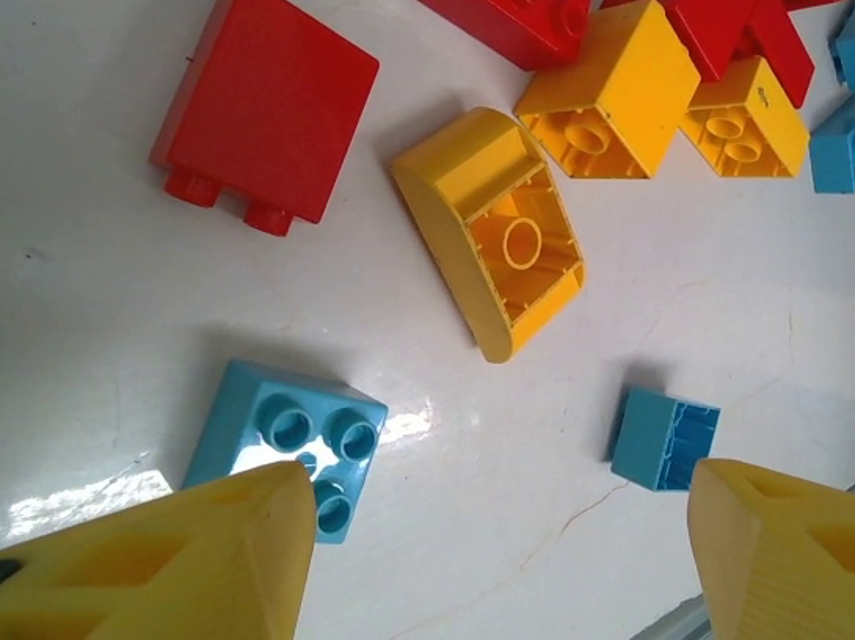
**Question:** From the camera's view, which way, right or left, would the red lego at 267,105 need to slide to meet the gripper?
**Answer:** right

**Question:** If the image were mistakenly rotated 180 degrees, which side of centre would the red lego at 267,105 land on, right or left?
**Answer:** right

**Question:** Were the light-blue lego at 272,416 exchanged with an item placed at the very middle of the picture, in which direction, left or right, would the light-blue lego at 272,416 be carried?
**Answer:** right

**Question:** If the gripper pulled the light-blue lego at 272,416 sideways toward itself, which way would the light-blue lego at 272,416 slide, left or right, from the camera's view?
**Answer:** right

